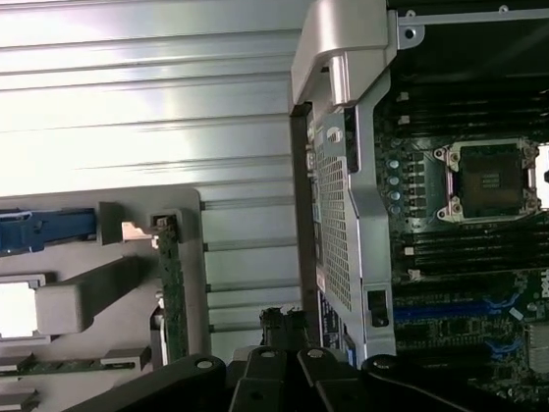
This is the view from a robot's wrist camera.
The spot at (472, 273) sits 35.1 cm from the camera.
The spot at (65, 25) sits 35.9 cm from the camera.
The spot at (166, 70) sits 36.3 cm from the camera.
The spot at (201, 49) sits 36.4 cm from the camera.
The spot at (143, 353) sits 35.1 cm from the camera.
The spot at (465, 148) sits 35.8 cm from the camera.
